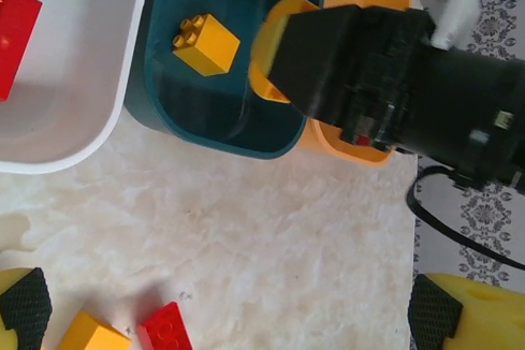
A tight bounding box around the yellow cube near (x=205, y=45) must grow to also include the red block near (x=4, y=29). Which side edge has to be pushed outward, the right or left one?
left
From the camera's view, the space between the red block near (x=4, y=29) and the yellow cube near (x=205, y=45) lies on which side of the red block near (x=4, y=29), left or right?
right
